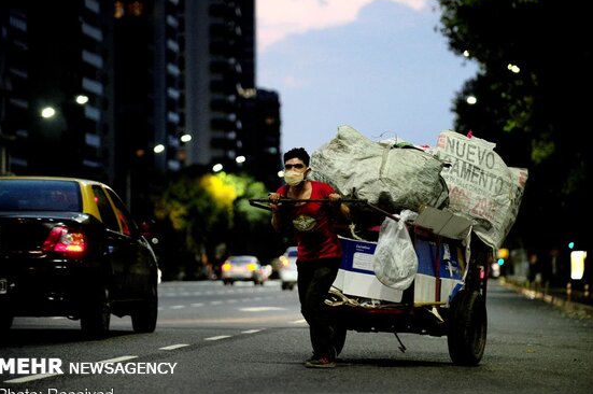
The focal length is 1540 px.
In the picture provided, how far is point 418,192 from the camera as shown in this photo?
13.6 m

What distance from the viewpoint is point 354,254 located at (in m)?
13.7

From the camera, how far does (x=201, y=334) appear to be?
18.9 meters

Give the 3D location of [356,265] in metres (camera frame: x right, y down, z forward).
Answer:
(0.53, 0.61, 13.64)

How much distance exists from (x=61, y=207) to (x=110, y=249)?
72 centimetres

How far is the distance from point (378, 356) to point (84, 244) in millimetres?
3578

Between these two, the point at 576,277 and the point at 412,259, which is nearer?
the point at 412,259

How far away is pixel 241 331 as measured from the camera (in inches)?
801

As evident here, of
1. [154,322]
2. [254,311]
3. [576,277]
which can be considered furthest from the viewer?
[576,277]

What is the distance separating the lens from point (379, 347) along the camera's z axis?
54.9 ft

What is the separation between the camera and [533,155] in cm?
4519

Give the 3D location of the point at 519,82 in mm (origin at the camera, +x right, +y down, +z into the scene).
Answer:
(6563, -3377, 45290)

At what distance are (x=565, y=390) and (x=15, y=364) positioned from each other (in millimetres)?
4578

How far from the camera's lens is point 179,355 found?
14354mm

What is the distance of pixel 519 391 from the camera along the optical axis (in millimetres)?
11238

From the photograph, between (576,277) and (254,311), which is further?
(576,277)

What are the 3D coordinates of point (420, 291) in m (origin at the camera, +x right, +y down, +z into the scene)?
(1.08, 0.82, 13.45)

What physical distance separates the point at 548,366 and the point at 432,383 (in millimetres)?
2593

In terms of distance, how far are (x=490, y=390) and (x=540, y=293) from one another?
44.5 m

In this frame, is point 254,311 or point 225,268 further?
point 225,268

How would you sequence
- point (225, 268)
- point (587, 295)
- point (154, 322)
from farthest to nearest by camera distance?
point (225, 268) → point (587, 295) → point (154, 322)

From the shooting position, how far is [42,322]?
2219cm

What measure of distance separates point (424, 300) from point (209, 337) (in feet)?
16.5
